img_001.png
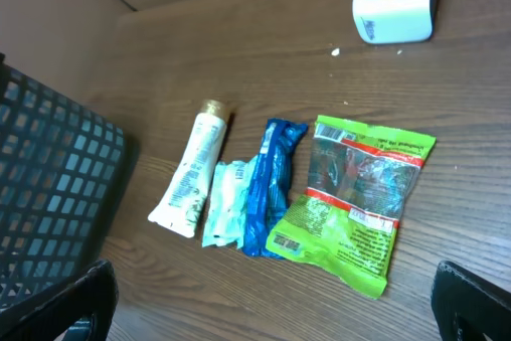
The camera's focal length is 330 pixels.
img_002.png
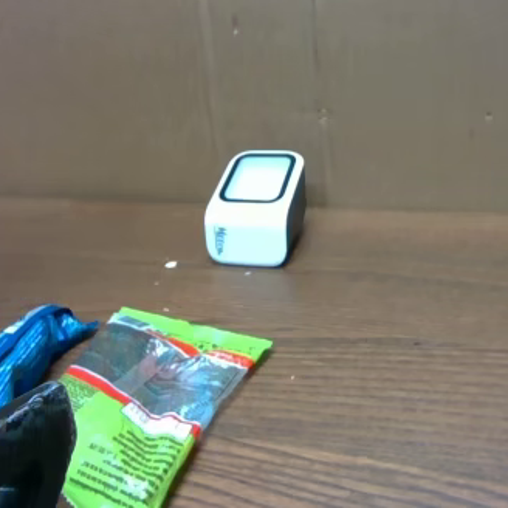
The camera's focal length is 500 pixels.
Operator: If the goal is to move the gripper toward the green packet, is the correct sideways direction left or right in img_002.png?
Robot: Left
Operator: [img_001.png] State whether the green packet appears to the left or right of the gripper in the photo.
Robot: Right
